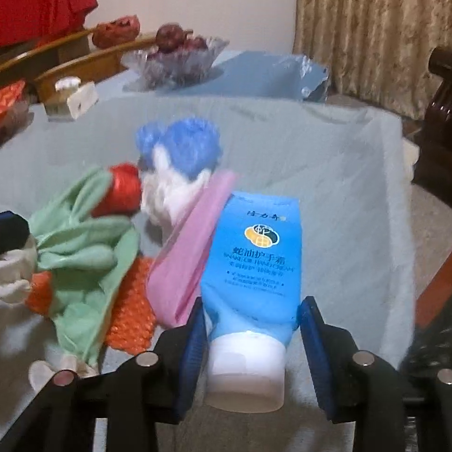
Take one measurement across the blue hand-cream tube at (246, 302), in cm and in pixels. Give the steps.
Physical size: about 4.0 cm
Opposite edges: (203, 301), (298, 304)
Size in pixels = sqrt((298 - 203)^2 + (304 - 301)^2) = 95 px
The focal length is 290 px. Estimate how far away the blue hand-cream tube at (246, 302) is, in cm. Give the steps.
Depth = focal length * physical size / size in pixels = 290 * 4.0 / 95 = 12.2 cm
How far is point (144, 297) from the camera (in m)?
0.178
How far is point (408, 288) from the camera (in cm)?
17.6
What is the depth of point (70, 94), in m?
0.473
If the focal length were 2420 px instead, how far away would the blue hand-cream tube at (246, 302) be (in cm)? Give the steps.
Depth = focal length * physical size / size in pixels = 2420 * 4.0 / 95 = 101.9 cm
